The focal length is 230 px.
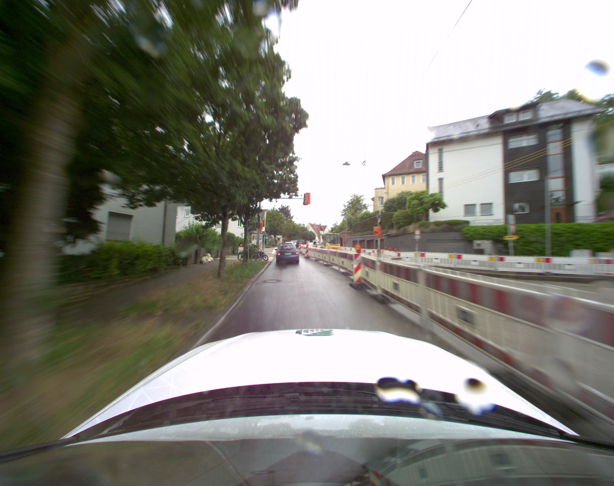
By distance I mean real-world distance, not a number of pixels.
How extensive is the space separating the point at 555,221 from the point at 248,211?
22314 millimetres

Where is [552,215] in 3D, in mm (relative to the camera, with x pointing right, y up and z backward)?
(17922, 1942, -17079)

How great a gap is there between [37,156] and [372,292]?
6.80m

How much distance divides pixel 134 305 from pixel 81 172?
140 inches

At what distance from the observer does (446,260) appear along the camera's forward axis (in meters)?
15.7

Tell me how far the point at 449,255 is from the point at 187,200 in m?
15.9

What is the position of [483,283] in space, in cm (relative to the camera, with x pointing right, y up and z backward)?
(209, -50, -278)

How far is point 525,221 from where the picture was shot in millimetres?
17063

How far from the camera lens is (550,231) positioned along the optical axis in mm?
14640

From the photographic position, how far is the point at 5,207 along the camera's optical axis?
6442 mm

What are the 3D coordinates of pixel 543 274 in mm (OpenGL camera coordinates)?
(13442, -1868, -13320)

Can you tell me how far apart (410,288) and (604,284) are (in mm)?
13825

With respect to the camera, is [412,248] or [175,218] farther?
[412,248]

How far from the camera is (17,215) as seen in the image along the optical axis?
547 cm

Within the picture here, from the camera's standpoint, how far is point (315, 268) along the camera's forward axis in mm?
13876

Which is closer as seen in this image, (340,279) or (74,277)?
(74,277)

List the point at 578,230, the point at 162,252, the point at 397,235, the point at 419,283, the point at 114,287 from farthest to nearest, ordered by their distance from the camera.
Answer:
the point at 397,235, the point at 578,230, the point at 162,252, the point at 114,287, the point at 419,283

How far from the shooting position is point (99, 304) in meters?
5.87

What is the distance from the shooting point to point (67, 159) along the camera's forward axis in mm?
2511

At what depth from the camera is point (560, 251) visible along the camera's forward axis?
14.4 meters

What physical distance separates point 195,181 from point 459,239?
1771cm

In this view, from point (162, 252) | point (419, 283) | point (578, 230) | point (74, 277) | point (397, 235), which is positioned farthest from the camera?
point (397, 235)

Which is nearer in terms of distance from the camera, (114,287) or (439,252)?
(114,287)
